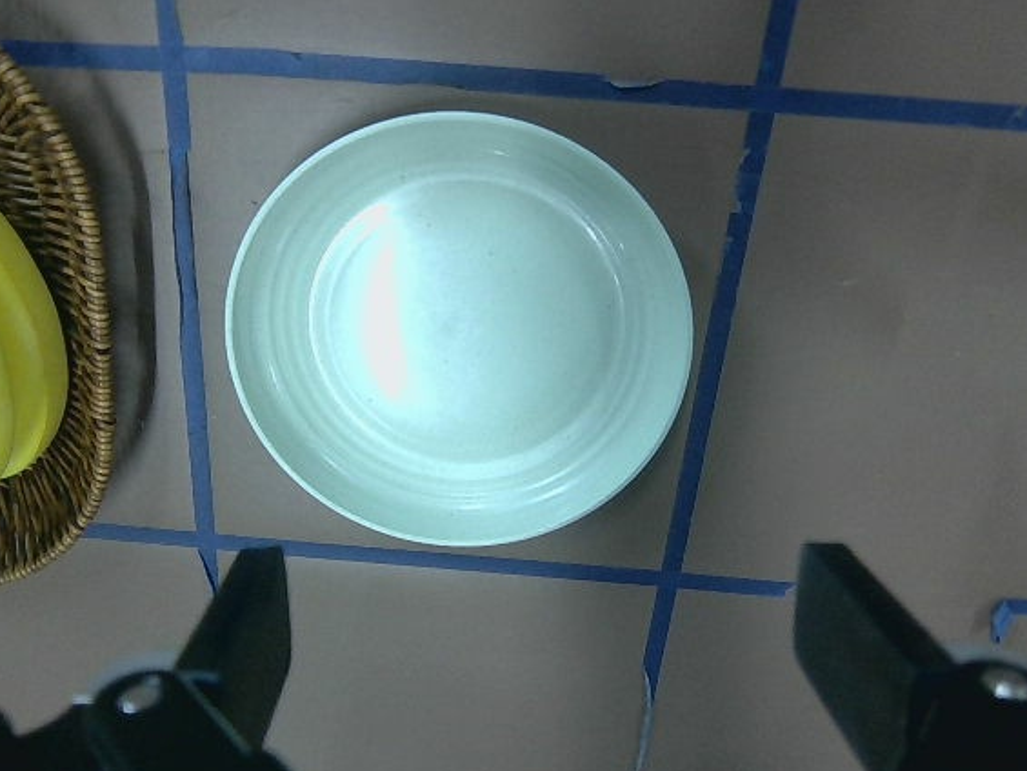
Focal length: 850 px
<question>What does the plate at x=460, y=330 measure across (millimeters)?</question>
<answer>roughly 196 mm</answer>
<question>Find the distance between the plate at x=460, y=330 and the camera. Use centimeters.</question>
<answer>Depth: 37.6 cm.</answer>
